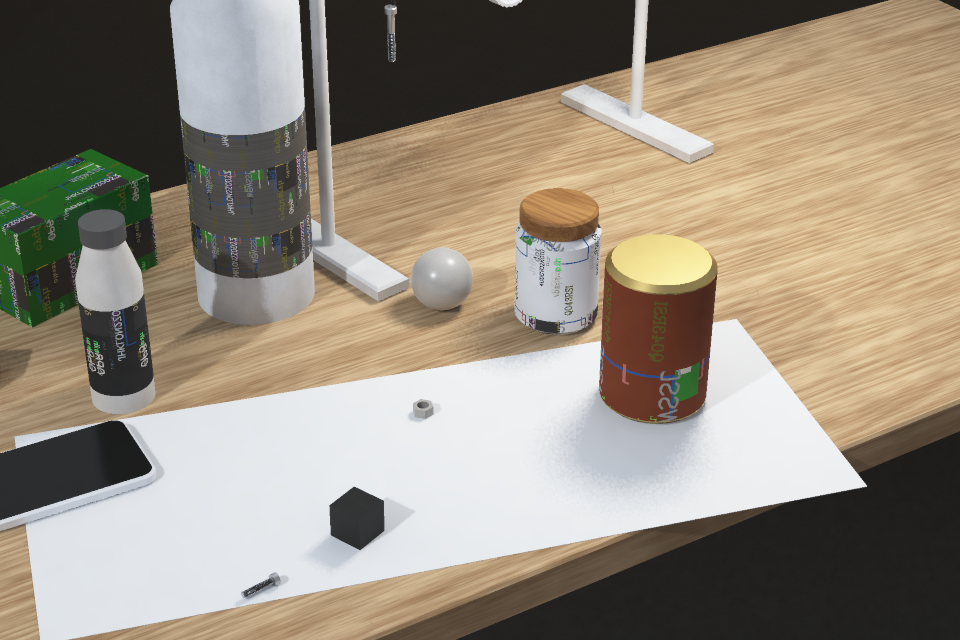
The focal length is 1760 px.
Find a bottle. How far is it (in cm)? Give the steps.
Pixel: (113, 316)
Edge pixels: (99, 210), (126, 413)
Size in the image = √((126 - 99)² + (413 - 210)²) = 205 px
Real size ≈ 14.4 cm
Distance = focal length × real size / size in the image = 1760 × 14.4 / 205 = 123.6 cm
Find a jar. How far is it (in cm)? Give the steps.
Pixel: (557, 261)
Edge pixels: (556, 334), (559, 188)
Size in the image = √((559 - 556)² + (334 - 188)²) = 146 px
Real size ≈ 10.5 cm
Distance = focal length × real size / size in the image = 1760 × 10.5 / 146 = 126.6 cm
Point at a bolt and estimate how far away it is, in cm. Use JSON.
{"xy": [390, 13], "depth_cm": 130.9}
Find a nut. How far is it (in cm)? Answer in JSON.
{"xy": [423, 408], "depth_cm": 119.2}
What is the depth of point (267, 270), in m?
1.271
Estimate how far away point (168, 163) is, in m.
2.946
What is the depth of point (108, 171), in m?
1.327
